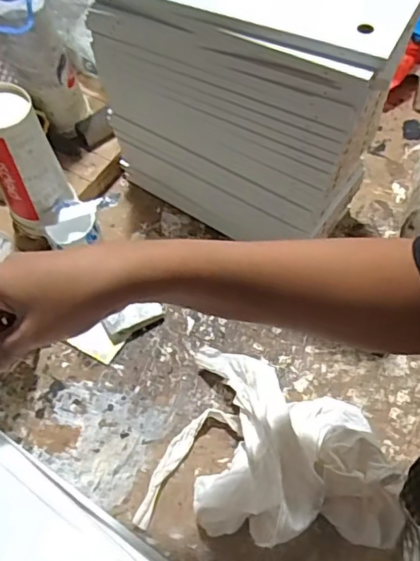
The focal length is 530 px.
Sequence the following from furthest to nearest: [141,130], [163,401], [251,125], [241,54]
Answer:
[141,130] > [163,401] > [251,125] > [241,54]

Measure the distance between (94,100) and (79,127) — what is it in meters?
0.07

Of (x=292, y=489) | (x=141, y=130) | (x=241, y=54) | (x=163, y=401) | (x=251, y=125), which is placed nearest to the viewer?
(x=292, y=489)

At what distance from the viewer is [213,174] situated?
2.087 ft

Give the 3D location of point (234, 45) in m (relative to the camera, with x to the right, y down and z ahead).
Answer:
(0.023, -0.209, 0.492)

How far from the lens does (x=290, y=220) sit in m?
0.61

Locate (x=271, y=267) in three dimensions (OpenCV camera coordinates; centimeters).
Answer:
(4.1, -0.8, 35.1)

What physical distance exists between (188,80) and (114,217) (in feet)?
0.82

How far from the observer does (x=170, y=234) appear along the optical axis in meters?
0.73

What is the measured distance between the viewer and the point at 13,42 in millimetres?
645

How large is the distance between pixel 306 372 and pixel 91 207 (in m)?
0.32

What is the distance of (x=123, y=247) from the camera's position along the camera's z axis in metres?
0.34

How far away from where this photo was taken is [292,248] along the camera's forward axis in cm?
35.6

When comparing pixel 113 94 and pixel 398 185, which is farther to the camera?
pixel 398 185

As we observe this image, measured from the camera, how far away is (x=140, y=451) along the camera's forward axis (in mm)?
573

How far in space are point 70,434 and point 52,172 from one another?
0.30 meters

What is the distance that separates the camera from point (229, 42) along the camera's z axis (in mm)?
492

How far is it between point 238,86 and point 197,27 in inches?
2.46

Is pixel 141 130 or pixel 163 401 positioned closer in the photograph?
pixel 163 401

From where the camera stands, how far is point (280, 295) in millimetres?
352

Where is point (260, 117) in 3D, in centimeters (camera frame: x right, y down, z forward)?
(5.1, -15.9, 53.2)

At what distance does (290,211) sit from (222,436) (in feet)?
0.86
